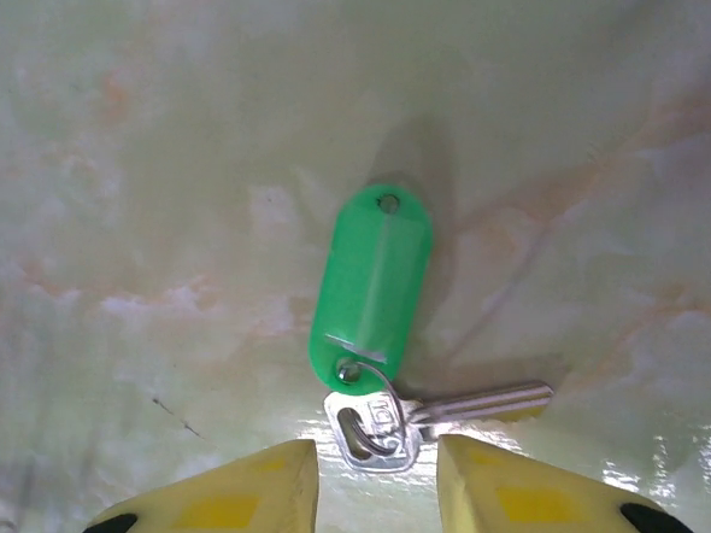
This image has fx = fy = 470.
With y measured downward from the top of the image, whose center has the higher y number, the silver key at 428,411 or the green plastic tag at 372,279? The silver key.
In image coordinates where y increases downward, which object has the bigger y value: the green plastic tag at 372,279 or the silver key at 428,411? The silver key.
